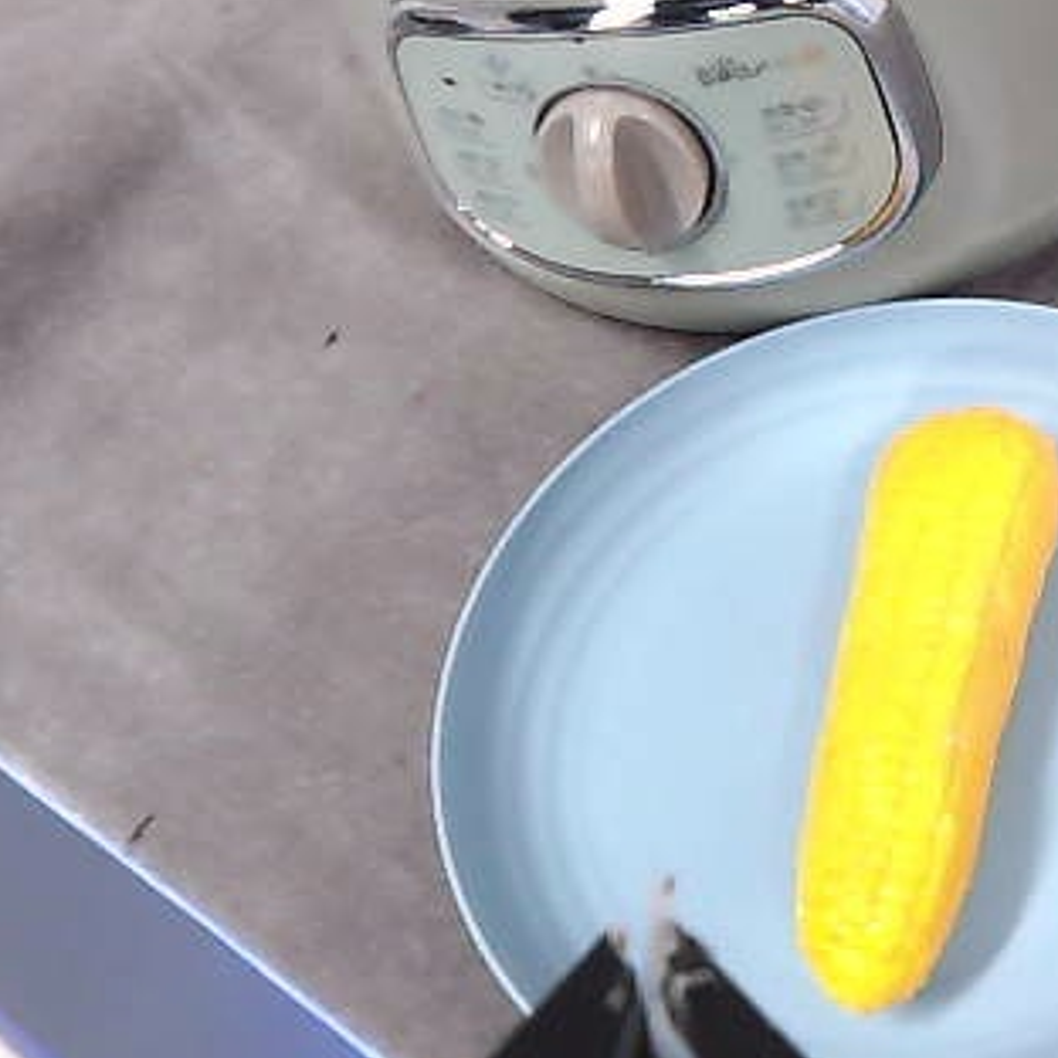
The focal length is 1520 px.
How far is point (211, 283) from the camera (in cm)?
48.6
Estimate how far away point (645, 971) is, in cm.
11.9
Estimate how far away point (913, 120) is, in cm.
31.9
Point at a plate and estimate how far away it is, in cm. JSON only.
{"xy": [639, 659], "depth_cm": 36.3}
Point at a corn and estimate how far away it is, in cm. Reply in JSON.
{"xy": [964, 517], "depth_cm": 31.4}
